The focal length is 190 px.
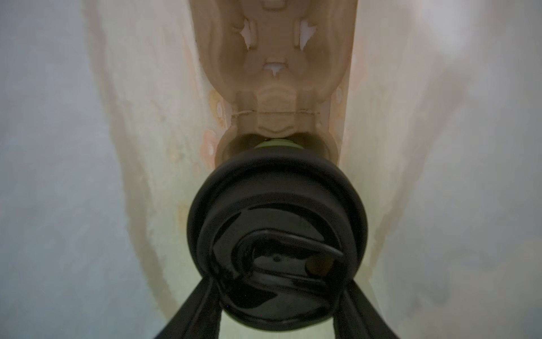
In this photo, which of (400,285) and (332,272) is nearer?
(332,272)

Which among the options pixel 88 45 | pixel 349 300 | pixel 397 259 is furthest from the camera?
pixel 397 259

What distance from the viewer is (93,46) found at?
0.149 meters

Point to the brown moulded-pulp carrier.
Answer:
(274, 73)

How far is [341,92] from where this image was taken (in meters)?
0.149

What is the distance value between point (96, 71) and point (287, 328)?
8.60 inches

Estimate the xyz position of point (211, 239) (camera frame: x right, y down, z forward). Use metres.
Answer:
(-0.026, 0.028, 0.075)

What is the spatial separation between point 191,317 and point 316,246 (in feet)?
0.158

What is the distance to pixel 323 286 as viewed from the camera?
8.2 cm

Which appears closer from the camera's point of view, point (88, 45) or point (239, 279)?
point (239, 279)

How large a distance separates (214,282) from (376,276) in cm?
19.9

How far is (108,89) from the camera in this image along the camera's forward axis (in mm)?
159

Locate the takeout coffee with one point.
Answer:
[275, 188]

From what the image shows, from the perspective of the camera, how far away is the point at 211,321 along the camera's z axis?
0.076 metres

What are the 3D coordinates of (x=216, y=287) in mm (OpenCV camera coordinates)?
(-26, 50, 82)

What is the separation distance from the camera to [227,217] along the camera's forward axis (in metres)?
0.071

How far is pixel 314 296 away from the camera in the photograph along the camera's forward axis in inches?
3.21

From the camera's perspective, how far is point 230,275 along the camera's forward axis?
0.081 metres

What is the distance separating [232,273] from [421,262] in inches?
8.44
